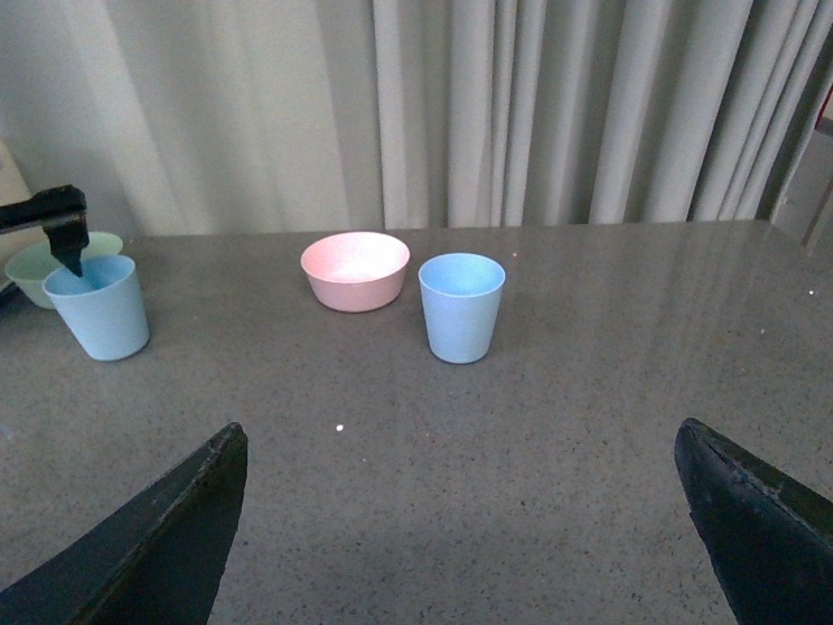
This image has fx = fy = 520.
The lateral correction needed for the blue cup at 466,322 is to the right.
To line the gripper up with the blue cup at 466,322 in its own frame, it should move 0.034 metres to the right and 0.161 metres down.
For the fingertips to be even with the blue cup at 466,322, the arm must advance 0.317 metres.
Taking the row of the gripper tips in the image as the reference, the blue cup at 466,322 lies above it.
